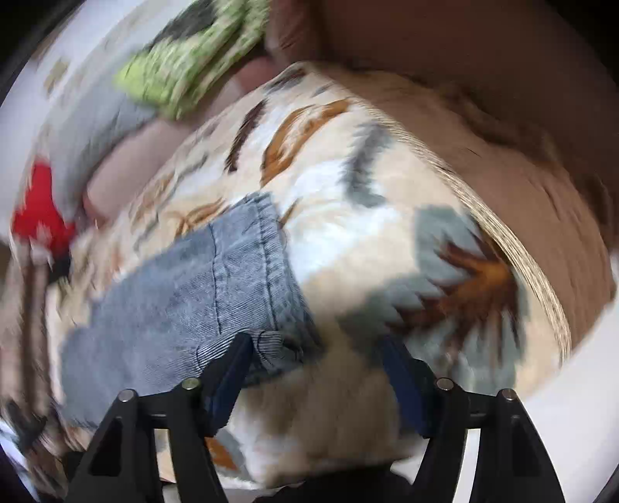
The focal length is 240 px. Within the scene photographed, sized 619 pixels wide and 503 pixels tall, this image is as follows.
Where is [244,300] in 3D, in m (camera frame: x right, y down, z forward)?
(-0.055, 0.023, 0.183)

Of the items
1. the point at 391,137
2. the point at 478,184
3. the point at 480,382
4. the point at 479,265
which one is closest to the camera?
the point at 480,382

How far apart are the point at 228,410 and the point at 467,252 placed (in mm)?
164

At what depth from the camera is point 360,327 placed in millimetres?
147

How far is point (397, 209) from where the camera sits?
6.80 inches

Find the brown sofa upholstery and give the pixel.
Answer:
(483, 69)

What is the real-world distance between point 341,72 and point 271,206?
0.39 metres

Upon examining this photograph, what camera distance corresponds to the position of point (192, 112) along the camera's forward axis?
0.44 meters

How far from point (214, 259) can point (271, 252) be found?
6.8cm

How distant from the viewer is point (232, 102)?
0.47 metres

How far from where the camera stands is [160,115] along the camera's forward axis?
0.43m

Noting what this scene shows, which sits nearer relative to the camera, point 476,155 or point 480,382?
point 480,382

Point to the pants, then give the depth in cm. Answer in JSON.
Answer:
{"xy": [185, 293], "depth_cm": 21.4}

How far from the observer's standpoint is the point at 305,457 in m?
0.12

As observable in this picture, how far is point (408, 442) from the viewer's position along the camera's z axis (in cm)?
10.5

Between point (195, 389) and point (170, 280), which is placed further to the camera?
point (170, 280)

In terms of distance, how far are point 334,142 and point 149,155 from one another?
59.9 centimetres

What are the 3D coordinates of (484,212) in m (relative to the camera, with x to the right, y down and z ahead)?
(0.129, -0.045, 0.142)

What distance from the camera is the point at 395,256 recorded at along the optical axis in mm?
157
